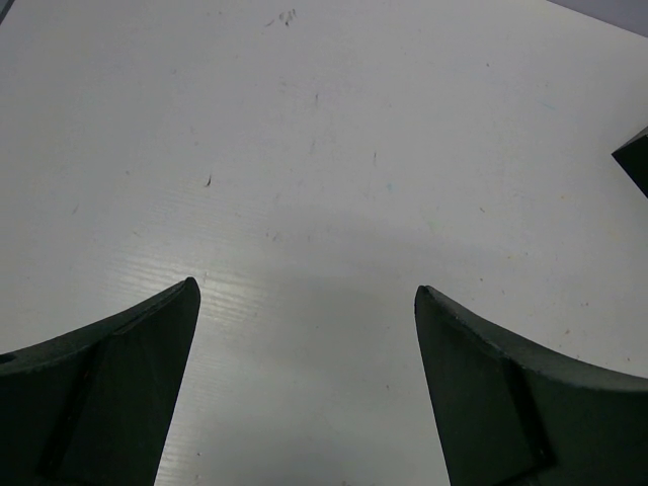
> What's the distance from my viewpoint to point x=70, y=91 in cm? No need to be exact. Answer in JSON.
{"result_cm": 36}
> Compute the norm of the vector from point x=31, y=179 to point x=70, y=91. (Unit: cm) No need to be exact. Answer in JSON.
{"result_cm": 9}
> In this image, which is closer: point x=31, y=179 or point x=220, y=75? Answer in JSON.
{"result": "point x=31, y=179"}
